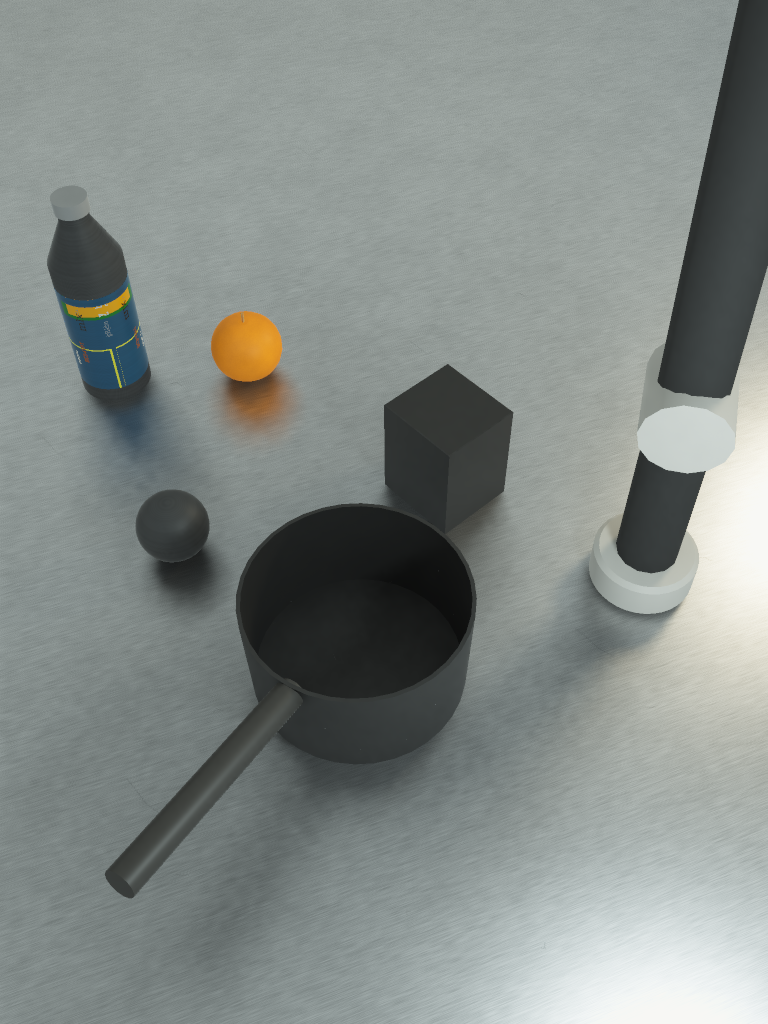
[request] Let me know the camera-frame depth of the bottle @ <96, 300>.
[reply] 94.2cm
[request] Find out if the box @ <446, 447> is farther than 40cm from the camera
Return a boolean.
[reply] True
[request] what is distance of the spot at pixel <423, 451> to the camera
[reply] 88.1cm
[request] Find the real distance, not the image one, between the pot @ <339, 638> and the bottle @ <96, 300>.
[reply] 36.0cm
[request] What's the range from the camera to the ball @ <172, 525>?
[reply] 87.2cm
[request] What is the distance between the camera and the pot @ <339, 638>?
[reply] 86.2cm
